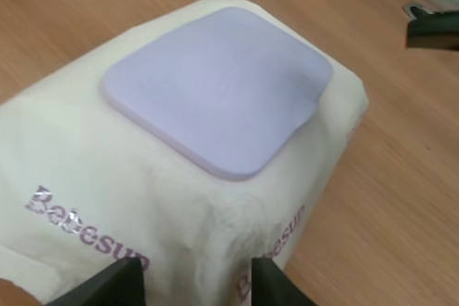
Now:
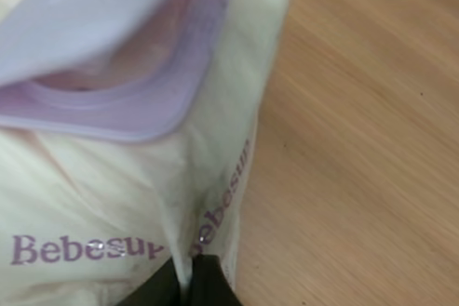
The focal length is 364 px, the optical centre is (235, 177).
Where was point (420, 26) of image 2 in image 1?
[428, 87]
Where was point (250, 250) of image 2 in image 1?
hidden
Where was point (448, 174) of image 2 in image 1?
[450, 224]
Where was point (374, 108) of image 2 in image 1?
[384, 158]
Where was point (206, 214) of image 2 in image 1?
moved
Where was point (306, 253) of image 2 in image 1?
[318, 285]
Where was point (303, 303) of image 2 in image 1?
out of view
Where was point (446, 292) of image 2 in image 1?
out of view
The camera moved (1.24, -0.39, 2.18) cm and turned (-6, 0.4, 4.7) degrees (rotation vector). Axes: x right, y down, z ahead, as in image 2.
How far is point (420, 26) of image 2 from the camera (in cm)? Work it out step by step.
In image 1: (428, 87)
Lens distortion: small
With the camera's turn undone = (428, 87) rotated by (6, -0.4, -4.7) degrees = (422, 30)
Disparity in y = 30 - 26 = 4 px, too small to triangulate
Depth ~ 36.7 cm
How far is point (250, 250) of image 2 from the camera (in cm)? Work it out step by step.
In image 1: hidden, so can't triangulate
Depth ~ 17.7 cm
